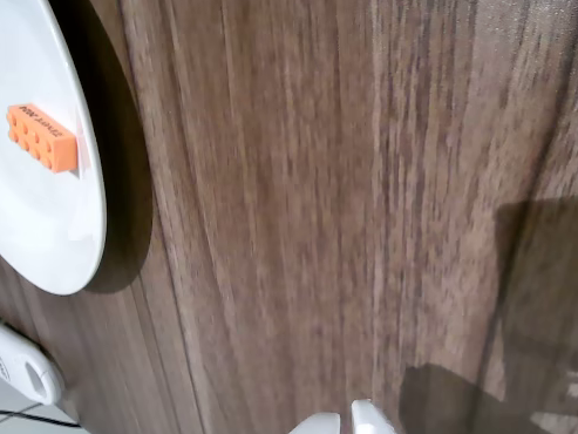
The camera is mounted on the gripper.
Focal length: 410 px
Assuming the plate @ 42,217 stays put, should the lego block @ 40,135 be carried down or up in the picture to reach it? down
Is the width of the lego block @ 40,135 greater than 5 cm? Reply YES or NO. NO
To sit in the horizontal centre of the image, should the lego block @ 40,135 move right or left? right
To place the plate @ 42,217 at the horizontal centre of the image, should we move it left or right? right
